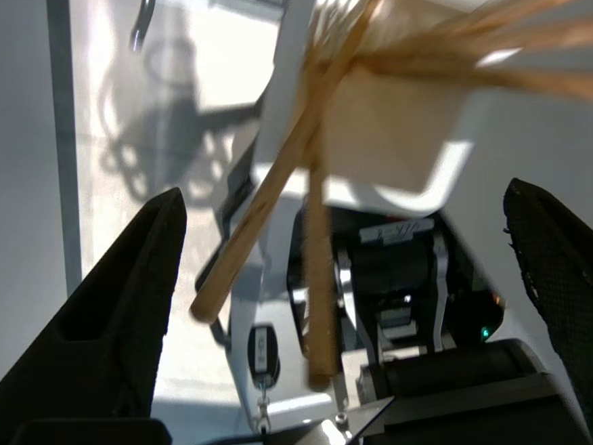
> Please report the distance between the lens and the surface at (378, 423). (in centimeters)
33.6
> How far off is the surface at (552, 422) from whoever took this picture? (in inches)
11.7
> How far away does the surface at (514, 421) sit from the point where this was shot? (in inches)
11.9
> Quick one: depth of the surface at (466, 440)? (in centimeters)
29.7
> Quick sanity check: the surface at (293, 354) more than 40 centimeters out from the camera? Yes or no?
yes
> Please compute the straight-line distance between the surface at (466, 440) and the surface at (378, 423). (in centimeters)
6.7
